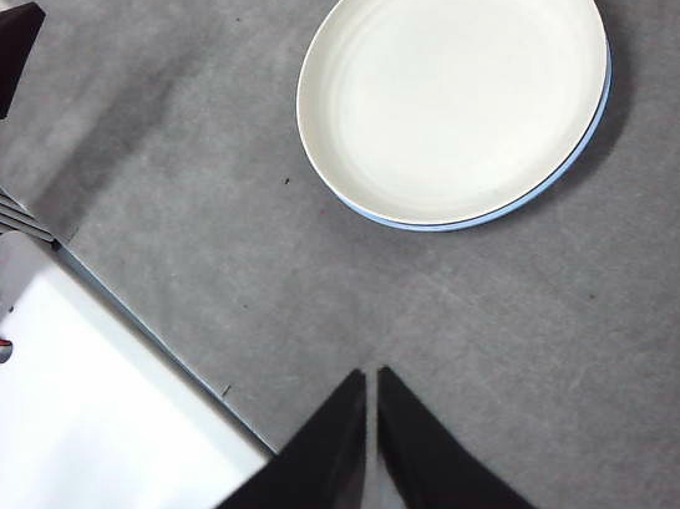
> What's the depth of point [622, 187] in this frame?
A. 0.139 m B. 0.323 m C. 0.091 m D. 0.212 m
B. 0.323 m
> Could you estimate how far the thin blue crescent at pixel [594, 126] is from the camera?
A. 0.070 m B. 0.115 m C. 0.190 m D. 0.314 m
D. 0.314 m
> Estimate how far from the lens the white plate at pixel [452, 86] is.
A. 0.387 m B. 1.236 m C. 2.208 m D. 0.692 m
A. 0.387 m
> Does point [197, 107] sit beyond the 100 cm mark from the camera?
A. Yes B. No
B. No
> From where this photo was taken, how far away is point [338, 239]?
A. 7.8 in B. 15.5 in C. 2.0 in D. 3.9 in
B. 15.5 in
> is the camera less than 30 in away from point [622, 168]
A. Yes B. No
A. Yes
